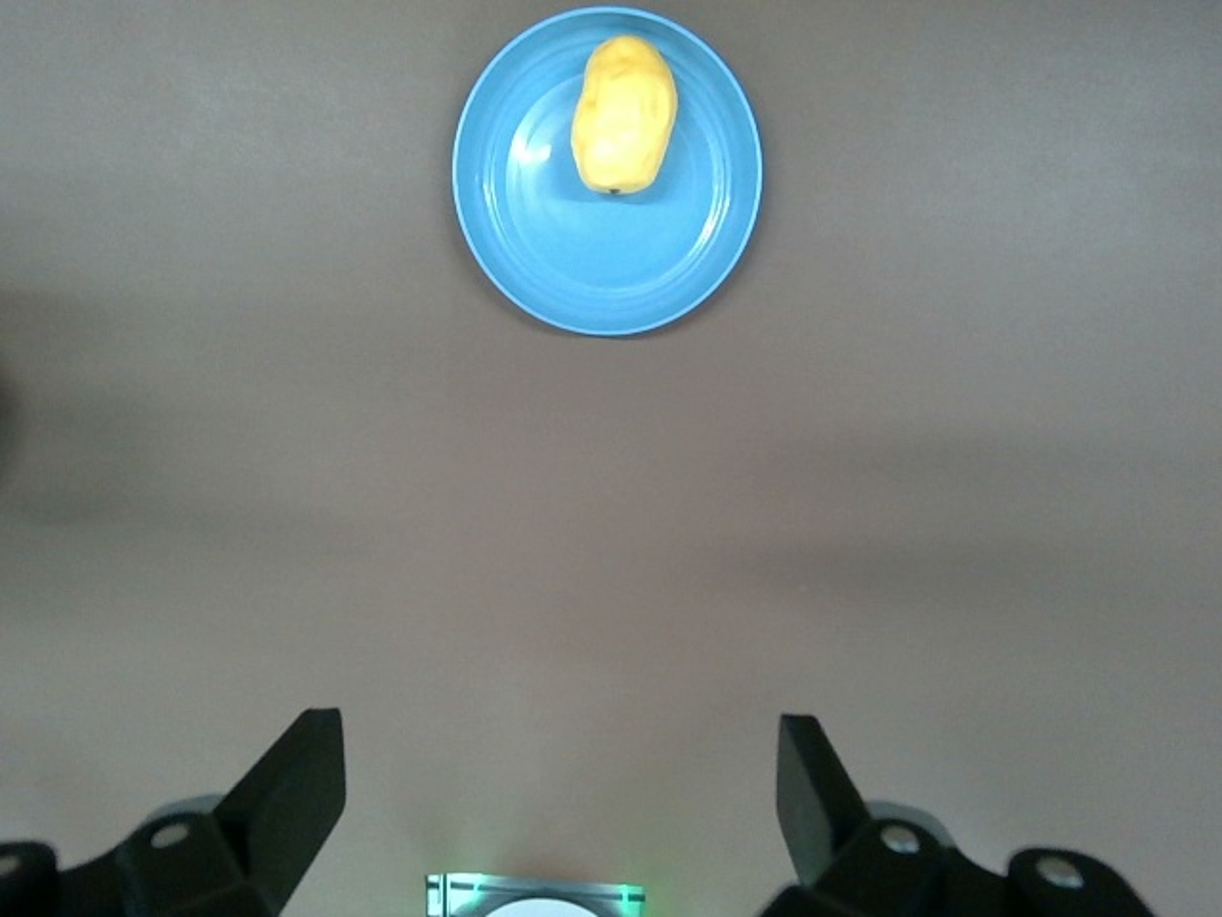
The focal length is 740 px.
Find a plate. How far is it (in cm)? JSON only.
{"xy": [592, 262], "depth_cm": 50.4}
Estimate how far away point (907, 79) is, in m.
0.475
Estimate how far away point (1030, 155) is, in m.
0.485
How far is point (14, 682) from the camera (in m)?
0.607
